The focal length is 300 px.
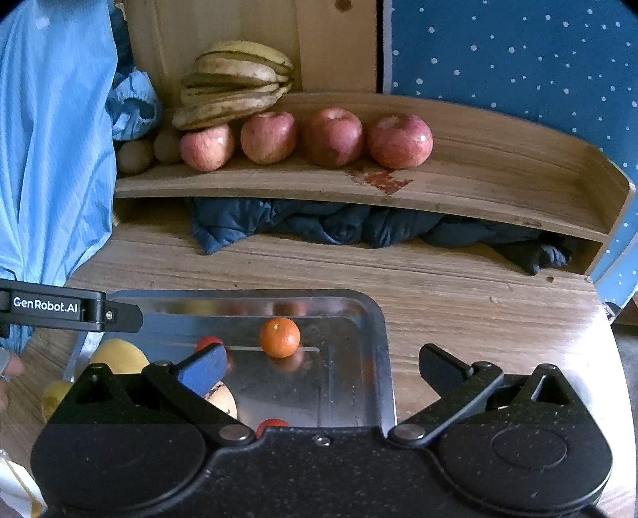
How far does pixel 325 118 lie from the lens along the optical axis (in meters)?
0.274

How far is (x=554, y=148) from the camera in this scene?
0.264m

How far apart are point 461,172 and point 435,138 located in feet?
0.170

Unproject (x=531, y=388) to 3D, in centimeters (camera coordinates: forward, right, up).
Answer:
(6.6, 6.0, -3.3)

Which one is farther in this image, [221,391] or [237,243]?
[237,243]

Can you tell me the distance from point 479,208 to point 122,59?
52.9cm

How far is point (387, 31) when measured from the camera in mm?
239

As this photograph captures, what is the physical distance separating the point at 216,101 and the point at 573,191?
434mm

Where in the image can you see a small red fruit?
(207,343)

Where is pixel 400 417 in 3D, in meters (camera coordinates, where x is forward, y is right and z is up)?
(0.195, 0.056, -0.105)

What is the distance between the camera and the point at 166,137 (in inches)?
12.81

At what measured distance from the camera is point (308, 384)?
219 mm

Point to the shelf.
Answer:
[478, 175]

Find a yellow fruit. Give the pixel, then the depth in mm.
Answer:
[118,354], 183 mm

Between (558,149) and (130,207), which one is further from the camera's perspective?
(130,207)

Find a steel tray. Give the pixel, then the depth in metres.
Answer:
[374,339], 0.231 metres

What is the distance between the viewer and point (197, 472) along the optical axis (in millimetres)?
41

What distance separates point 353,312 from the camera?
25.5cm

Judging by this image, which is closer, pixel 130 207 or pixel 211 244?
pixel 211 244

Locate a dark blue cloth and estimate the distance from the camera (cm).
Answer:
(359,227), 31.0 cm

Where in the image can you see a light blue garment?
(52, 140)

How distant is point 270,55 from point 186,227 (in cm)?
24.1

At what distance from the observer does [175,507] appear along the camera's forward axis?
0.032 metres
